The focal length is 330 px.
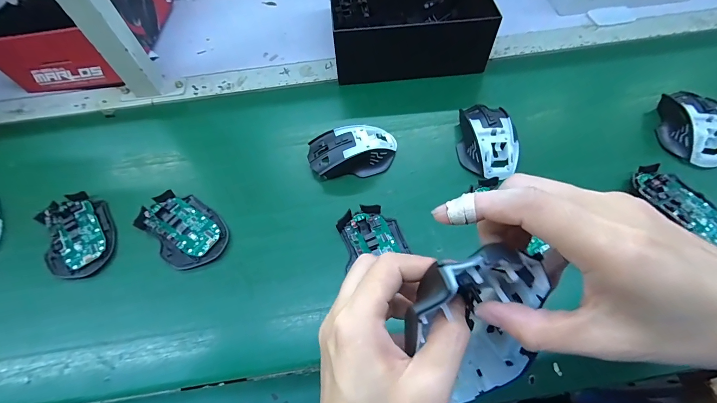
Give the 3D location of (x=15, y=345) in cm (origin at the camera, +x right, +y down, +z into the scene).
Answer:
(-35.0, 14.7, 33.2)

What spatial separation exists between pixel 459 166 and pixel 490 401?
256 millimetres

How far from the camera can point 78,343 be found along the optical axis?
33.7 cm

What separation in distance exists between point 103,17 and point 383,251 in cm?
44.4

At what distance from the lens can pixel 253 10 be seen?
24.55 inches

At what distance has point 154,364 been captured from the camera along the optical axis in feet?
1.05

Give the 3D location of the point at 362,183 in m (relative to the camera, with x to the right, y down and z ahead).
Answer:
(0.005, -0.023, 0.418)

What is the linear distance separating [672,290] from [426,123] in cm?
37.1

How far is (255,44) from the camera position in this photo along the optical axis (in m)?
0.57

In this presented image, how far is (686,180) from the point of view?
387mm

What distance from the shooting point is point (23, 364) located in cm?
32.3

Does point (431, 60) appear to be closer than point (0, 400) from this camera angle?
No

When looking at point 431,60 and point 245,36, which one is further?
point 245,36

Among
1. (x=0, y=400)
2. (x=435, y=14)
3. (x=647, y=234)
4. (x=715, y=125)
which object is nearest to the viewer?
(x=647, y=234)

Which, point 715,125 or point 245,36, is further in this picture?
point 245,36

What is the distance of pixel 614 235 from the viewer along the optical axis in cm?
12.5

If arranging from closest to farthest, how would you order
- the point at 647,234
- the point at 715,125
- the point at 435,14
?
1. the point at 647,234
2. the point at 715,125
3. the point at 435,14

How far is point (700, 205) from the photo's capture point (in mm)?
368

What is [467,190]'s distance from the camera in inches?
15.34

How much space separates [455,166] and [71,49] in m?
0.57

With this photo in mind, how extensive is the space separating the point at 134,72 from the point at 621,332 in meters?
0.59

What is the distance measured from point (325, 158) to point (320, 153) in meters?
0.01

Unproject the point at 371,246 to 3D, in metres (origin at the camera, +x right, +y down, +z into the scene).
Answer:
(0.015, 0.049, 0.360)
